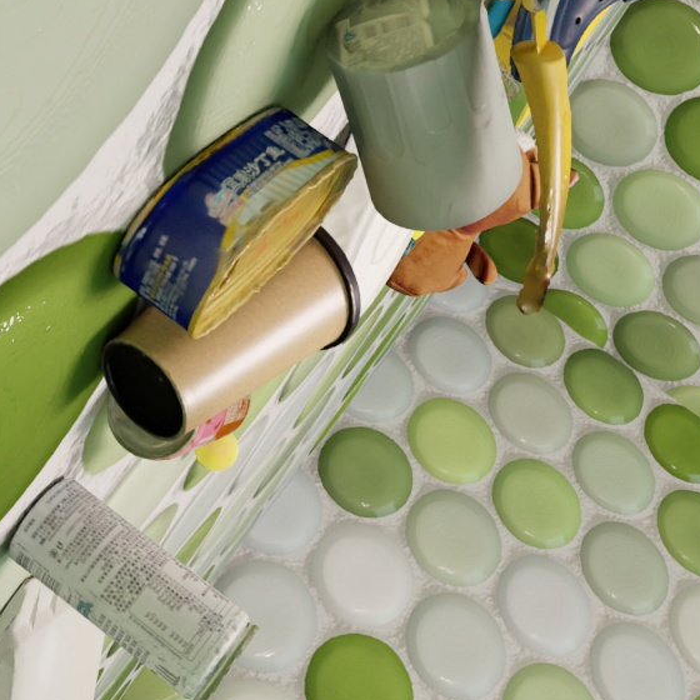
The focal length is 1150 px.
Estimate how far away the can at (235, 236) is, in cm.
55.1
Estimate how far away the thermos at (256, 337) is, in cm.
62.1
